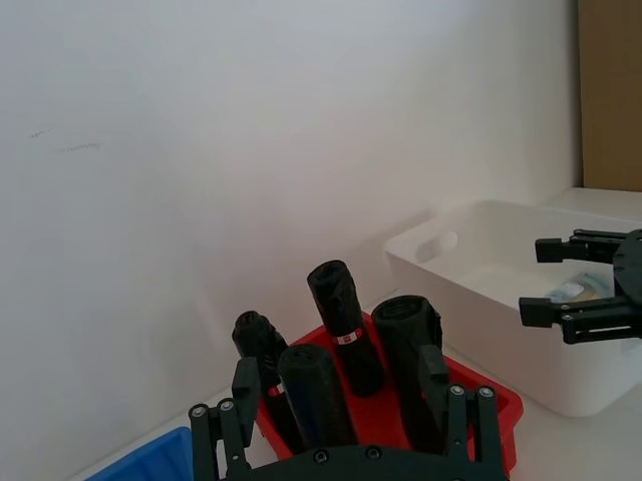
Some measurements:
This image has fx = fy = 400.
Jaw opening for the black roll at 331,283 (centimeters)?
3.9
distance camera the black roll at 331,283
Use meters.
0.395
